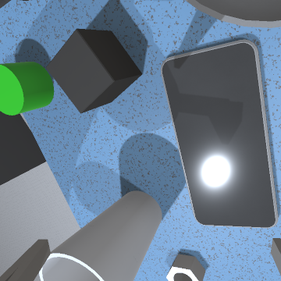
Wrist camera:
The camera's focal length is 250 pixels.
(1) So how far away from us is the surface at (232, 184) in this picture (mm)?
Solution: Depth: 193 mm.
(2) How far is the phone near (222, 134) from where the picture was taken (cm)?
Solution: Close to 18.3 cm.
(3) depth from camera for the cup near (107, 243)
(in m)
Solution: Roughly 0.183 m.
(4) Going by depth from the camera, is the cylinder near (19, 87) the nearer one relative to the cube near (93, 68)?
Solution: No.
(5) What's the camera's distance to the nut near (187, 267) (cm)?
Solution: Around 23.6 cm.
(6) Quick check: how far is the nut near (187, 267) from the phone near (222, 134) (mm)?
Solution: Around 138 mm, point to point.
